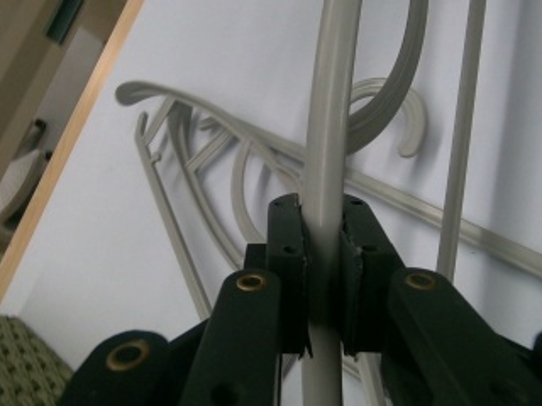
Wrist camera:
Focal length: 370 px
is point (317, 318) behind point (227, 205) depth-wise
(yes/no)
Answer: no
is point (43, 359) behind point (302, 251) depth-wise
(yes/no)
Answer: yes
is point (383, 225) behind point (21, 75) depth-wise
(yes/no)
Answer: no
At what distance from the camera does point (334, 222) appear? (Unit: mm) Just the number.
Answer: 90
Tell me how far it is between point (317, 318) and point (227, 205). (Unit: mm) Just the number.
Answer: 204
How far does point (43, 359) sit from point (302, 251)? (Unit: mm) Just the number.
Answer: 332
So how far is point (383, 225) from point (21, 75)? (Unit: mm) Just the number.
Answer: 1488
